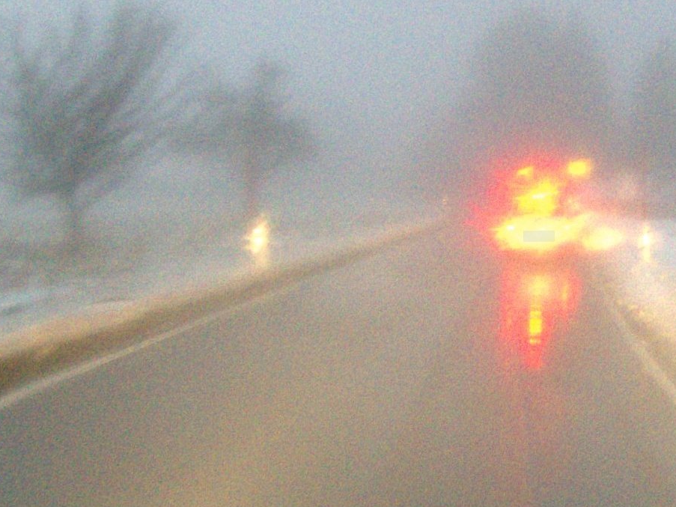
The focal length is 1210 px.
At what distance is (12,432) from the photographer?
7.82m

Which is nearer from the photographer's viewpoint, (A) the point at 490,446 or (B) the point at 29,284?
(A) the point at 490,446

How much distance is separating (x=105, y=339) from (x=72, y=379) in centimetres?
237

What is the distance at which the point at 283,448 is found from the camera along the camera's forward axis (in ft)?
24.0

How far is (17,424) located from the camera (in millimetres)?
7935

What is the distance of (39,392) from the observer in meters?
9.30

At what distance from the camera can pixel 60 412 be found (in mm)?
8471

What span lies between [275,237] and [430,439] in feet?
45.2

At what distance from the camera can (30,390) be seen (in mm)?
9384

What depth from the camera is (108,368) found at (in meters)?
10.8

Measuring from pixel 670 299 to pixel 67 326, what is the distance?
26.0 ft

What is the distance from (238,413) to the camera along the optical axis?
825 cm

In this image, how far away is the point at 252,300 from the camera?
16.4 m

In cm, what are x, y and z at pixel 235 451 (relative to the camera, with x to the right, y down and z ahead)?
(-59, 109, 718)

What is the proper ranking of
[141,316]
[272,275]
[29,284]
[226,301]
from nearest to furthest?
[141,316], [226,301], [272,275], [29,284]

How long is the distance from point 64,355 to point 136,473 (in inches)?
184

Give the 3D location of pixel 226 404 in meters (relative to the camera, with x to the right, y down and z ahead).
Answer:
(-0.78, 1.02, 8.80)

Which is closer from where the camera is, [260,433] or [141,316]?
[260,433]

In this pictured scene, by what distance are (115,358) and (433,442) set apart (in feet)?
14.4

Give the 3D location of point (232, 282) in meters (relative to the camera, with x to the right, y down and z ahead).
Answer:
(-1.58, 0.42, 18.62)

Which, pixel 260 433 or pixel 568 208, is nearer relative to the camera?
pixel 260 433

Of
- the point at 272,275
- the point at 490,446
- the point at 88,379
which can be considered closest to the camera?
the point at 490,446

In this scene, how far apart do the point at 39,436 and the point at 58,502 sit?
5.04 ft
